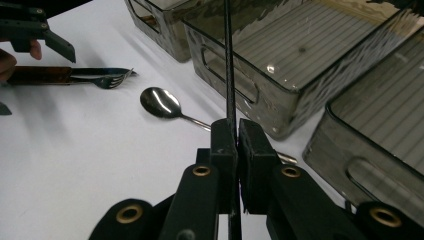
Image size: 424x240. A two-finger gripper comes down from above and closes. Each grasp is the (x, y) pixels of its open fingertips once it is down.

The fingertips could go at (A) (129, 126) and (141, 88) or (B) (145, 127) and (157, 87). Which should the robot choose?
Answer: B

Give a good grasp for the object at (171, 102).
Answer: [[158, 126], [166, 88]]

